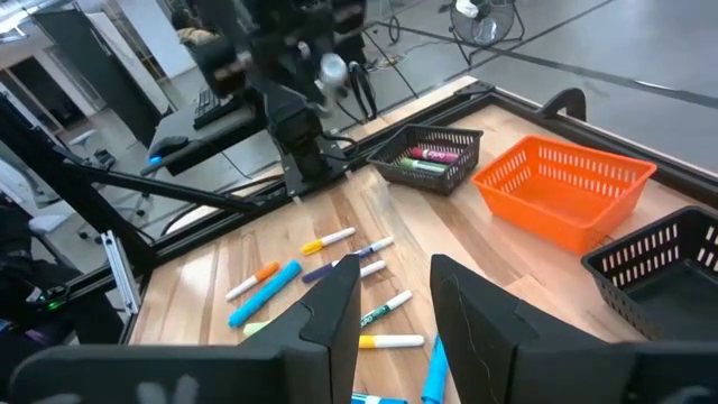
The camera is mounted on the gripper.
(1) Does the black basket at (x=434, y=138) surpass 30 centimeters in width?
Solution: Nope.
